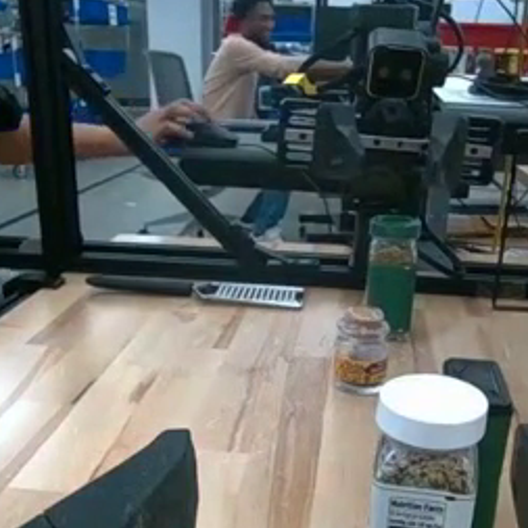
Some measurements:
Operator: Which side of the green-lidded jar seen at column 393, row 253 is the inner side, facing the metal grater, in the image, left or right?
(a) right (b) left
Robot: b
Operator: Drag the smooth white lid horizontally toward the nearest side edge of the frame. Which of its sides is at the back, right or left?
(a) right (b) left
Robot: b
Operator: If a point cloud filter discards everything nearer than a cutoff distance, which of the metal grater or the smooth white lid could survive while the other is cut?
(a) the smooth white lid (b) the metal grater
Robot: b
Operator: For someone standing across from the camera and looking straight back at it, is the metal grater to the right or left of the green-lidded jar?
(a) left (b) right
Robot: b
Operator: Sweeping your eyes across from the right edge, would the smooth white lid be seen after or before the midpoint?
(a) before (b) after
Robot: a
